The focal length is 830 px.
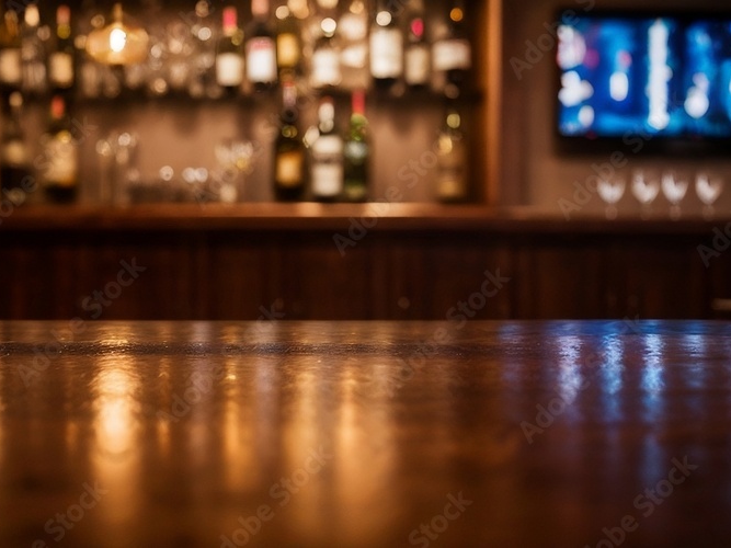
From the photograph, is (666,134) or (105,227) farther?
(666,134)

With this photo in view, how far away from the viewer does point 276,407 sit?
391 millimetres

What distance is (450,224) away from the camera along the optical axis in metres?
2.80

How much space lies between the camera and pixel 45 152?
310cm

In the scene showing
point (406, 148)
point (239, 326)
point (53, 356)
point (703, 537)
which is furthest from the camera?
point (406, 148)

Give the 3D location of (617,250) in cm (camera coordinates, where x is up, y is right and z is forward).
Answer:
(8, 86, 290)

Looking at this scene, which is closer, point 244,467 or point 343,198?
point 244,467

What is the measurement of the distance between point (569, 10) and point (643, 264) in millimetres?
1086

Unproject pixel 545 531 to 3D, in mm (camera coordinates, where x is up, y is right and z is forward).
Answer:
(-75, 52, 246)

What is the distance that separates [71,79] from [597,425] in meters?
3.01

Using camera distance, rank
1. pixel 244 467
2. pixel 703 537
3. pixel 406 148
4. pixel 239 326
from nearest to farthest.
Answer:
pixel 703 537, pixel 244 467, pixel 239 326, pixel 406 148

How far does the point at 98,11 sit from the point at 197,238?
1020 mm

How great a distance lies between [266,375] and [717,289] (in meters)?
2.79

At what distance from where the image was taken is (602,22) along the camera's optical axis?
328cm

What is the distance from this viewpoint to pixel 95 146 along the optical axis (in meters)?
3.17

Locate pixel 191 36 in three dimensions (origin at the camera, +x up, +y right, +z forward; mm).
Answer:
(878, -645, 3044)

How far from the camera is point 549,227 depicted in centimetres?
283

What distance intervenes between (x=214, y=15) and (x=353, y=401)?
2901mm

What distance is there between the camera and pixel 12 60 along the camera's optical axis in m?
3.00

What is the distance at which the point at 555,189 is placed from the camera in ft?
11.3

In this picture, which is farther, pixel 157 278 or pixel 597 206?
pixel 597 206

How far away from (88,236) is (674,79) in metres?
2.29

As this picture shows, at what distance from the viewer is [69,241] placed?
2.76 metres
